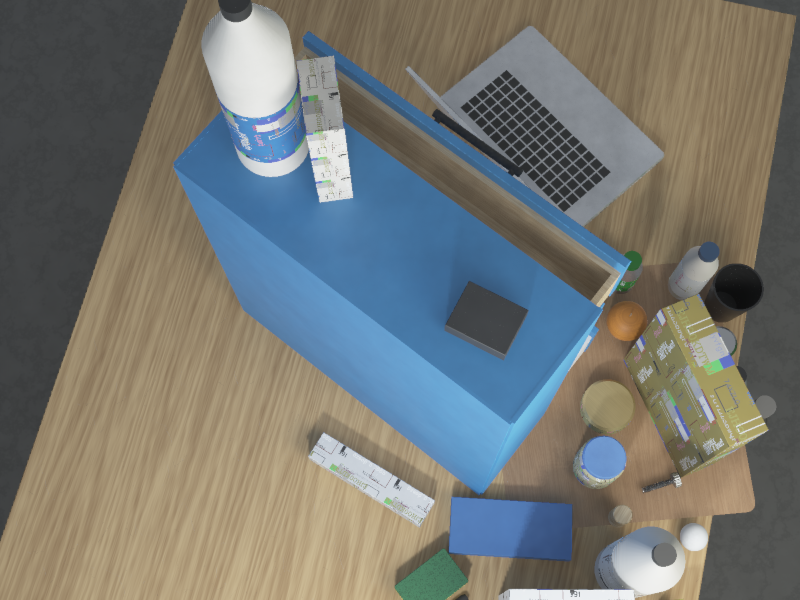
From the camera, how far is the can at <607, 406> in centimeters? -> 182 cm
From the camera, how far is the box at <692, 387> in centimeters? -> 159 cm
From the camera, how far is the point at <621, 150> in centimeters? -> 198 cm
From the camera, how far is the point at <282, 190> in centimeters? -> 133 cm
